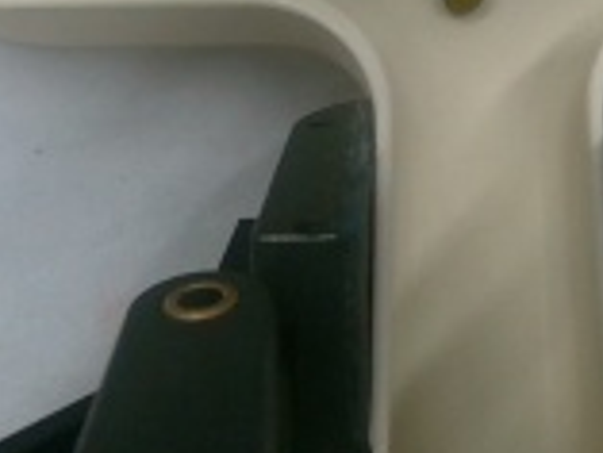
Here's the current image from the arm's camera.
### Looking at this photo, what's the depth of point (447, 155) (centimeters)?
The depth is 10.2 cm.

### Looking at this photo, what's the depth of point (347, 1) (centimeters)?
The depth is 10.6 cm.

### Looking at this photo, what's the depth of point (455, 174) (centimeters)?
The depth is 10.1 cm.

